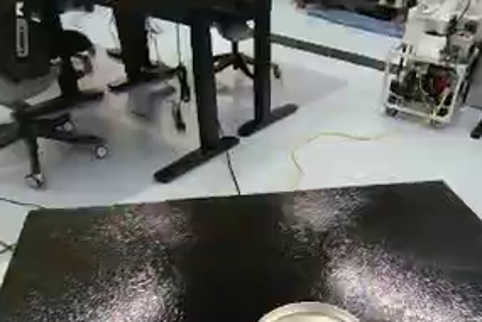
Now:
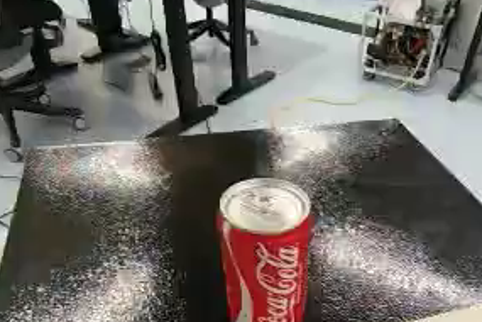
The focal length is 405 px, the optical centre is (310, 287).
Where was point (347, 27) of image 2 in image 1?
[370, 64]
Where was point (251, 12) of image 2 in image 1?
[275, 47]
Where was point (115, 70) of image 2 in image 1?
[141, 99]
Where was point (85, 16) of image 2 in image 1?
[114, 46]
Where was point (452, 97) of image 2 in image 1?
[475, 135]
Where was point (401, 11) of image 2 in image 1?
[426, 49]
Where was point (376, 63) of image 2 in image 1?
[398, 100]
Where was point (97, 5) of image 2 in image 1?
[126, 37]
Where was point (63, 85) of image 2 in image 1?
[88, 113]
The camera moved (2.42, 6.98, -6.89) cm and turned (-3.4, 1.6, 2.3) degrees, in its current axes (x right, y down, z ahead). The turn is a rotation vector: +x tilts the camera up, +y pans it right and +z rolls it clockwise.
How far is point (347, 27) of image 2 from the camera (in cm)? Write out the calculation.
In image 1: (370, 64)
Lens distortion: small
Corrected for the turn = (370, 64) rotated by (3.4, -1.6, -2.3) degrees = (351, 30)
Disparity in x = 351 − 347 = 4 px, too small to triangulate
Depth ≈ 365.5 cm
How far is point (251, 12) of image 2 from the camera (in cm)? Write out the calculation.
In image 1: (275, 47)
Lens distortion: small
Corrected for the turn = (275, 47) rotated by (3.4, -1.6, -2.3) degrees = (251, 14)
Disparity in y = 14 − 12 = 2 px, too small to triangulate
Depth ≈ 380.1 cm
